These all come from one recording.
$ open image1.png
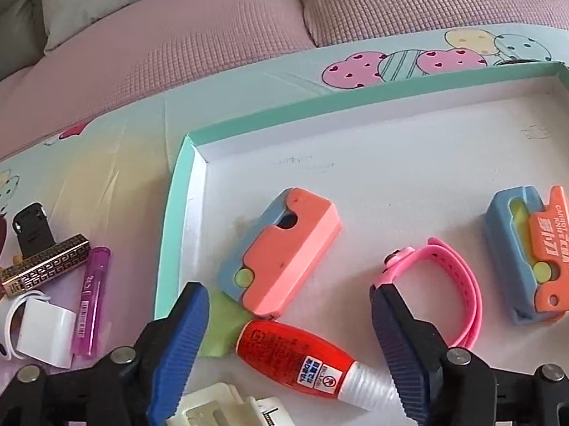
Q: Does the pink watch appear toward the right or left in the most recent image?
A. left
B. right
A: B.
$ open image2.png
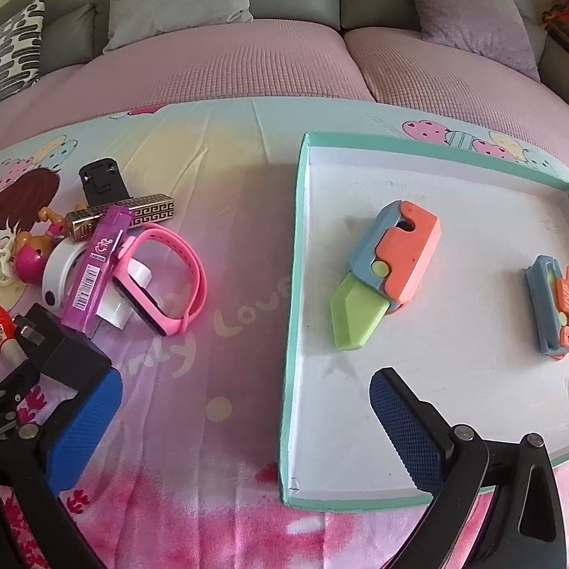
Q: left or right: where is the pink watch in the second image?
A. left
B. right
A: A.
